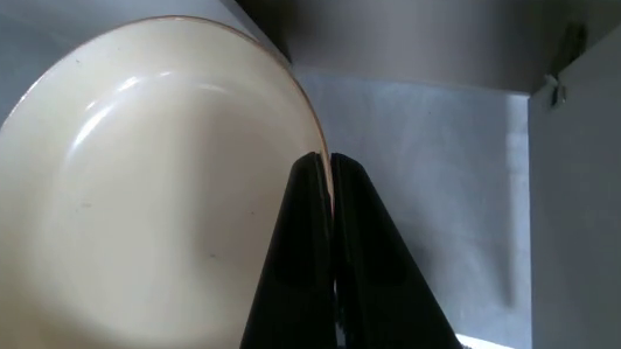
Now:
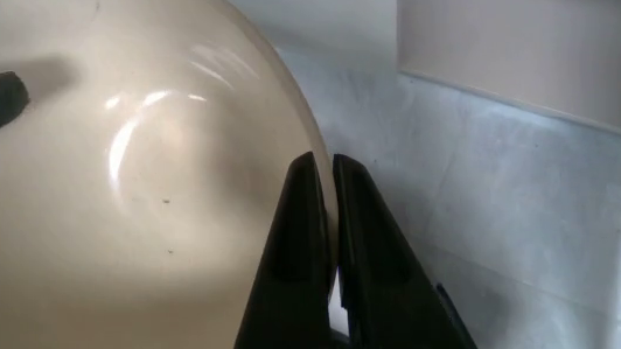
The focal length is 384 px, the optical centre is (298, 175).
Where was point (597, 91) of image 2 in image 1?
[448, 59]
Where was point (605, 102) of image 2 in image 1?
[456, 67]
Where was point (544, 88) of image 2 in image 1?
[408, 64]
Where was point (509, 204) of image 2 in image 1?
[415, 167]
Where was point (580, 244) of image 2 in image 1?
[478, 190]
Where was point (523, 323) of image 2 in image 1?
[443, 266]
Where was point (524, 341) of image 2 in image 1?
[446, 281]
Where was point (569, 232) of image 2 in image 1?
[467, 181]
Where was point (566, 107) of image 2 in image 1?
[428, 77]
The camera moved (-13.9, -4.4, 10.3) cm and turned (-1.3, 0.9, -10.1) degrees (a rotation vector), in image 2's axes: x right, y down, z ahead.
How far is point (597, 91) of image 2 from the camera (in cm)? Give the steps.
In image 1: (448, 59)
Lens distortion: small
Corrected for the turn = (448, 59) rotated by (1.3, -0.9, 10.1) degrees = (461, 78)
Parallax in x = 461 − 597 = -136 px
Pixels from centre = 461 − 298 = 163 px
Depth = (focal length × move right − pixels from centre × move ahead) ÷ parallax = (384 × (-13.9) − 163 × 10.3) ÷ (-136) = (-5337.6 − 1678.9) ÷ (-136) = -7016.5 ÷ (-136) = 51.6 cm
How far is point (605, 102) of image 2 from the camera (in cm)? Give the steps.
In image 1: (456, 67)
Lens distortion: small
Corrected for the turn = (456, 67) rotated by (1.3, -0.9, 10.1) degrees = (467, 87)
Parallax in x = 467 − 605 = -138 px
Pixels from centre = 467 − 298 = 169 px
Depth = (focal length × move right − pixels from centre × move ahead) ÷ parallax = (384 × (-13.9) − 169 × 10.3) ÷ (-138) = (-5337.6 − 1740.7) ÷ (-138) = -7078.3 ÷ (-138) = 51.3 cm
